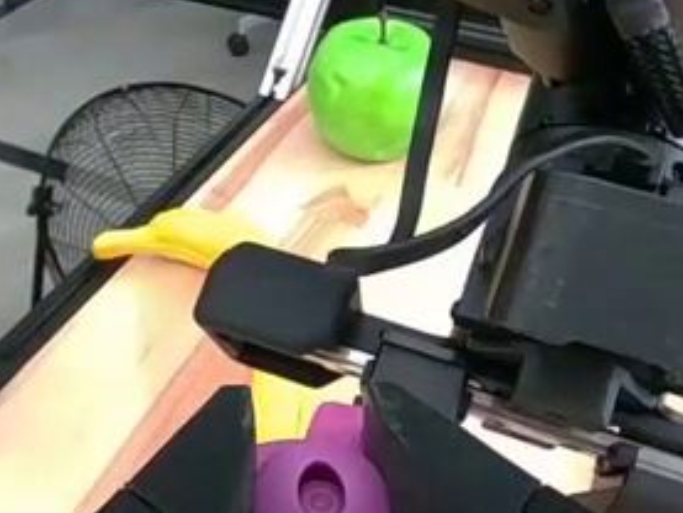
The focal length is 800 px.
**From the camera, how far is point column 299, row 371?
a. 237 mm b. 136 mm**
a.

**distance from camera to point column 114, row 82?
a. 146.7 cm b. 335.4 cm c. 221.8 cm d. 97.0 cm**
c.

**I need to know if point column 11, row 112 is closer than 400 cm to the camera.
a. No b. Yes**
b.

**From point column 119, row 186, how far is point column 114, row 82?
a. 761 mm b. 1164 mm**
b.

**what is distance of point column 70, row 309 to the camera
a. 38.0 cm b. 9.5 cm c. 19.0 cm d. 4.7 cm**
a.

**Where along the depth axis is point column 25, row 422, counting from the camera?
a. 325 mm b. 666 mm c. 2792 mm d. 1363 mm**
a.

